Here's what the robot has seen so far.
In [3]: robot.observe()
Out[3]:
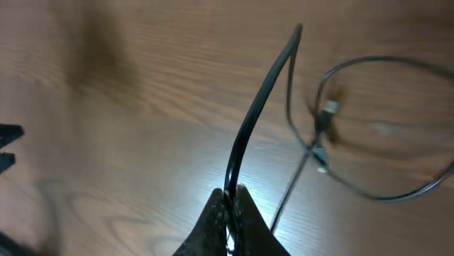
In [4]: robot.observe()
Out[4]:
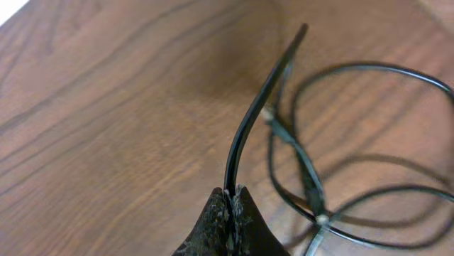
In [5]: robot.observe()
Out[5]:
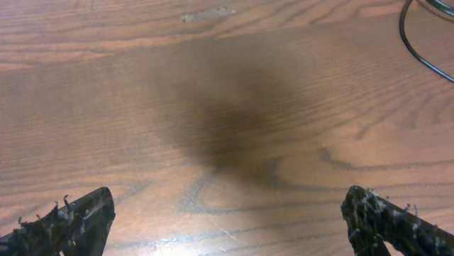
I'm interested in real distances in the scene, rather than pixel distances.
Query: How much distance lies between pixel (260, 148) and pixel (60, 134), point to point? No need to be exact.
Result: 24 cm
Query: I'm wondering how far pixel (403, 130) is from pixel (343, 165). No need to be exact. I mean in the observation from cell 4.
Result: 5 cm
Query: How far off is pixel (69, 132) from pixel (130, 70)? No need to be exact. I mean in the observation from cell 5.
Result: 11 cm
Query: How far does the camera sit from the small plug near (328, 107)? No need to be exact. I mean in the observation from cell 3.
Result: 27 cm
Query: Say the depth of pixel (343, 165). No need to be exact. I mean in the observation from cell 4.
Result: 18 cm
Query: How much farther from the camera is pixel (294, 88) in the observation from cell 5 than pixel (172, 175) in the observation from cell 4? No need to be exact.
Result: 11 cm
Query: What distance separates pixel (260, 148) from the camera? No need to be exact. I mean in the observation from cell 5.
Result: 28 cm
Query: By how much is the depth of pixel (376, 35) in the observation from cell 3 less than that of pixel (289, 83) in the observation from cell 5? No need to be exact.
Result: 6 cm
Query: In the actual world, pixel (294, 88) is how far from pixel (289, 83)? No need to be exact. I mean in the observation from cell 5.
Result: 1 cm
